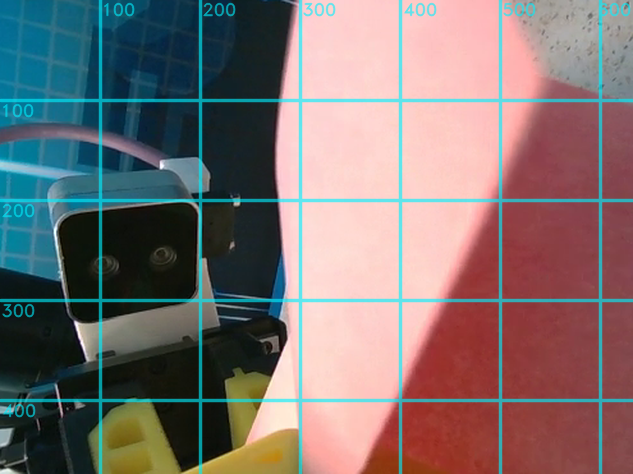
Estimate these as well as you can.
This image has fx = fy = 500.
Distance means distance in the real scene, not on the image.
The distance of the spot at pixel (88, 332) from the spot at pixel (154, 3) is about 60.4 cm.
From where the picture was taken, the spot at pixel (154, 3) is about 65.8 cm away.
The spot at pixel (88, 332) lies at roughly 17.4 cm from the camera.
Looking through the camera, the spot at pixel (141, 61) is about 66.8 cm away.
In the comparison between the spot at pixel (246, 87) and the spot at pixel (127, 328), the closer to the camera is the spot at pixel (127, 328).
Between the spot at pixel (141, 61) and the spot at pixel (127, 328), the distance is 57.8 cm.
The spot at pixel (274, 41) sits 71.5 cm from the camera.
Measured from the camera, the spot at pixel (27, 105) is 63.7 cm away.
